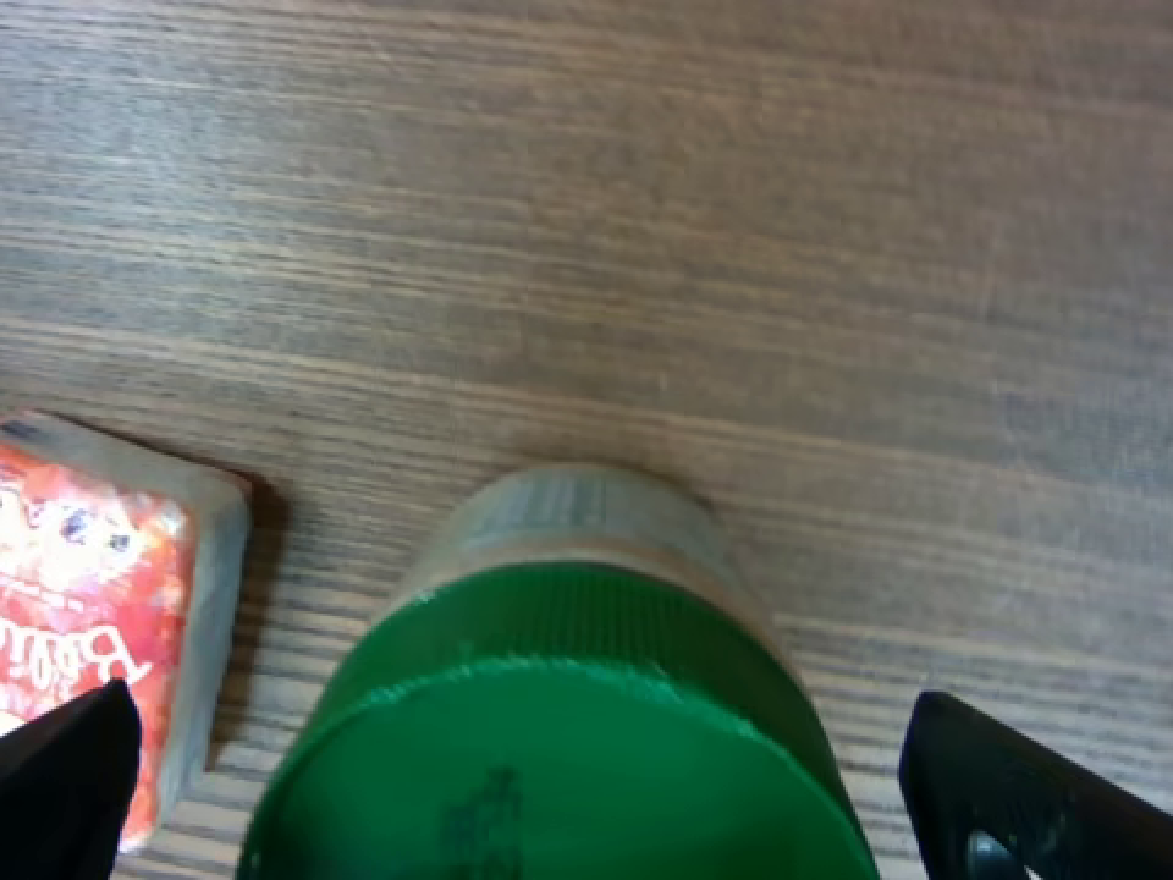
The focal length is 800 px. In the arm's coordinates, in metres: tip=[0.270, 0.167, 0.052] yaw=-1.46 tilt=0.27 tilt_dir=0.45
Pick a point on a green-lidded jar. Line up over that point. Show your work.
Green-lidded jar: at (563, 732)
Spot straight below the gripper: (518, 729)
Offset right in the image ≈ 0.006 m
Offset up in the image ≈ 0.011 m
Image right, in the arm's axes = (cos(yaw), sin(yaw)) = (cos(-1.46), sin(-1.46)) = (0.111, -0.994)
Image up, in the arm's axes = (-sin(yaw), cos(yaw)) = (0.994, 0.111)
Move = offset right × image right + offset up × image up = 0.006 × (0.111, -0.994) + 0.011 × (0.994, 0.111) = (0.012, -0.005) m
Goal = tip + move = (0.270, 0.167) + (0.012, -0.005) = (0.282, 0.162) m
Length of the move = √(0.012² + (-0.005)²) = 0.013 m
Already lined up (within 0.02 m)? 0.013 < 0.02, so yes
